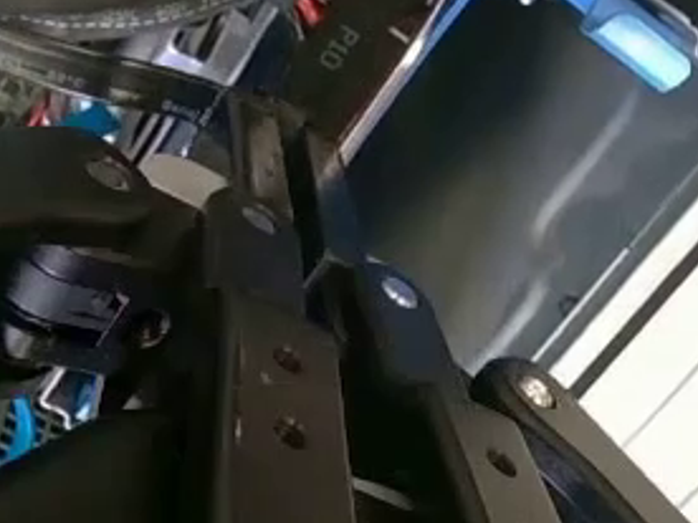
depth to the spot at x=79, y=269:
4 in
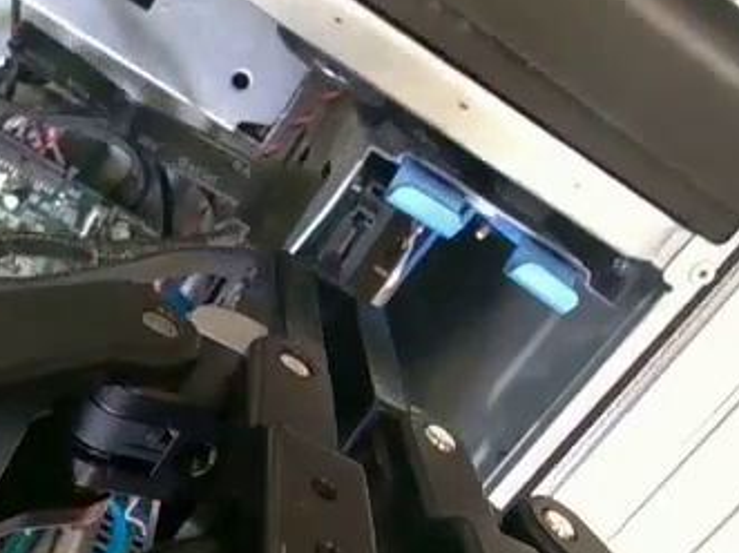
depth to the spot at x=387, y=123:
8 in
